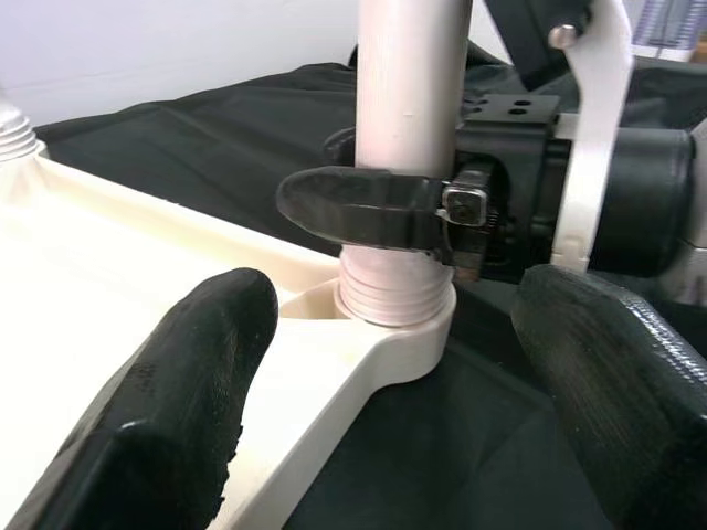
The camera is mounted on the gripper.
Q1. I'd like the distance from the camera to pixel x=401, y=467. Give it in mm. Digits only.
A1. 175

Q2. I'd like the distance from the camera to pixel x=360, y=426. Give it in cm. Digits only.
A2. 19.0

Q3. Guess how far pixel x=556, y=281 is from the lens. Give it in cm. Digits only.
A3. 8.7

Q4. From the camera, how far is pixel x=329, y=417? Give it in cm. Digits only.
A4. 16.5

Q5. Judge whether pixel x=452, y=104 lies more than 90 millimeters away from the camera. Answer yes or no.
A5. Yes.

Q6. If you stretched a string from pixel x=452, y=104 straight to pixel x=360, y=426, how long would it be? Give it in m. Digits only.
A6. 0.133

